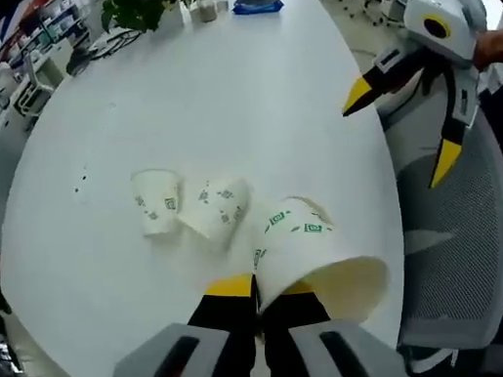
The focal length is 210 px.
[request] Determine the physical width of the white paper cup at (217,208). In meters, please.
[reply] About 0.062 meters.
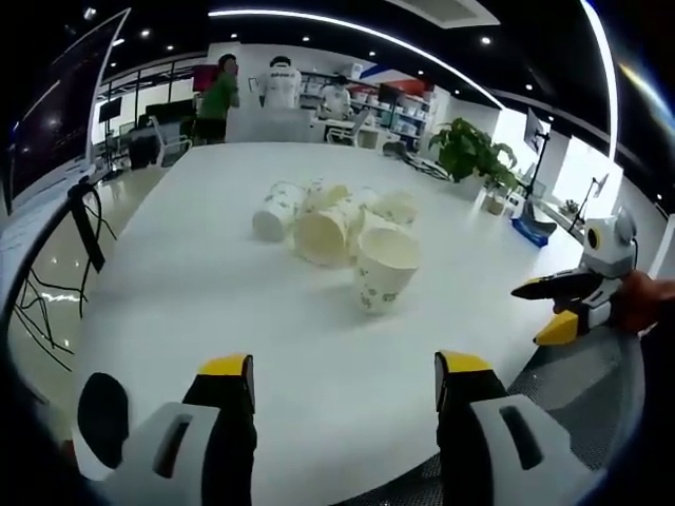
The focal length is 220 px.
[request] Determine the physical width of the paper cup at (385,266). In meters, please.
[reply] About 0.056 meters.
